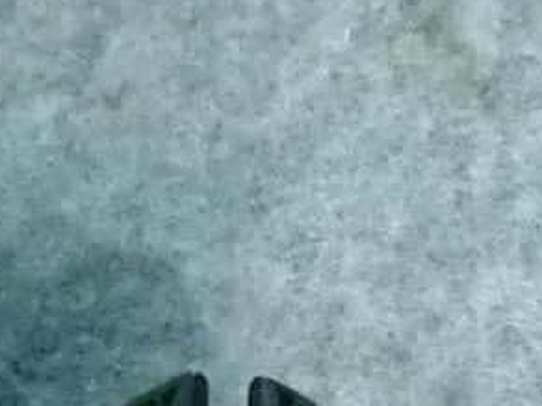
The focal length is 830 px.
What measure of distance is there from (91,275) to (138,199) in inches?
0.59

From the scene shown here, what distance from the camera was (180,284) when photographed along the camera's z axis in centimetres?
13.9

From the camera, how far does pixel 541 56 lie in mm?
158

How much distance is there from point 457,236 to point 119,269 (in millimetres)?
59

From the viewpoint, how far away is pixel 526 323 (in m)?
0.146

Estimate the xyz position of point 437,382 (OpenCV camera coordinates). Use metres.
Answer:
(0.028, 0.031, 0.142)

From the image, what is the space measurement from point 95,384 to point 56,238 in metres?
0.025

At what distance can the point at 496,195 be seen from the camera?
150 mm

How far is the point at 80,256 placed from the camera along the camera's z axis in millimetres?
137

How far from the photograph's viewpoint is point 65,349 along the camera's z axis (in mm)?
134

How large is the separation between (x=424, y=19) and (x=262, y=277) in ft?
0.186

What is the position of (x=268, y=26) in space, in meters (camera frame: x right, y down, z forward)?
(-0.001, -0.031, 0.151)

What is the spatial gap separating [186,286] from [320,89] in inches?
1.67

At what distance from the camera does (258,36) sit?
150mm

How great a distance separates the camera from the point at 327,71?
15.1cm

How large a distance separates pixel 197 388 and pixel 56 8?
7.1cm

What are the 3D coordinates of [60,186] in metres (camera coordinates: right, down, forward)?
(-0.035, -0.003, 0.139)

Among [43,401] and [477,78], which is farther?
[477,78]

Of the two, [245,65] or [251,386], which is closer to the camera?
[251,386]

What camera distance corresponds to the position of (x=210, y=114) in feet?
0.478
